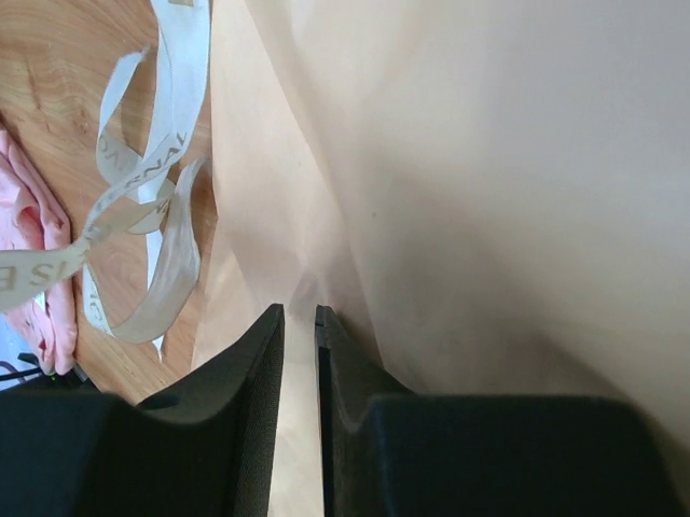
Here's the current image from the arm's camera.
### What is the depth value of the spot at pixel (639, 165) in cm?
The depth is 9.3 cm.

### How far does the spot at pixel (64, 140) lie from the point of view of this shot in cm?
The spot at pixel (64, 140) sits about 32.7 cm away.

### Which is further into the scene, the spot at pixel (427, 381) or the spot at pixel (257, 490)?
The spot at pixel (427, 381) is further.

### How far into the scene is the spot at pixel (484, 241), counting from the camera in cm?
Somewhere near 11.7 cm.

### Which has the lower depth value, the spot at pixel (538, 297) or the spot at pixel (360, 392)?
Pretty sure it's the spot at pixel (360, 392).

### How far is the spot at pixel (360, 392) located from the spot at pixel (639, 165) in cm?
It comes to 7.0 cm.

